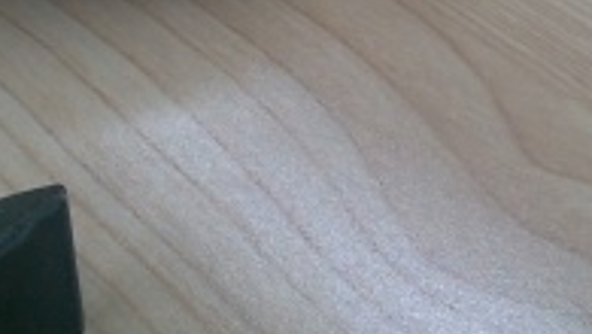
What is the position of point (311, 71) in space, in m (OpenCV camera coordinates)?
(0.003, -0.017, 0.116)

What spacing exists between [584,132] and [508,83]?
0.050 feet

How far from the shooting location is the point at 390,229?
0.335 ft

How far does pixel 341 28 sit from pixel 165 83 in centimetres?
3.3

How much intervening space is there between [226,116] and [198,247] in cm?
2.3

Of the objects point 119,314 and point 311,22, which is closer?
point 119,314

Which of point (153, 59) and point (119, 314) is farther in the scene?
point (153, 59)

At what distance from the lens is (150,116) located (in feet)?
0.373

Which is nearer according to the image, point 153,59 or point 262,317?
point 262,317

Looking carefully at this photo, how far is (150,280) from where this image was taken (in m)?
0.100

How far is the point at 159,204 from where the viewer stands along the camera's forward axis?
106mm

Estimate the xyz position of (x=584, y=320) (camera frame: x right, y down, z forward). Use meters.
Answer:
(0.042, 0.022, 0.094)

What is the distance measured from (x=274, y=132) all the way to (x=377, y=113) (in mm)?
18

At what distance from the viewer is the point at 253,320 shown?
9.7cm

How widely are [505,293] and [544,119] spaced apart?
32 mm

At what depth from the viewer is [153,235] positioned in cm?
10.4

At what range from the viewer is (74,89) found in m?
0.117

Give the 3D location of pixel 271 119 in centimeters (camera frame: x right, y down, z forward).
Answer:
(-0.4, -0.8, 11.2)

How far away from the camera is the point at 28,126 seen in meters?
0.114

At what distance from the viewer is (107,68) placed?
11.9 centimetres
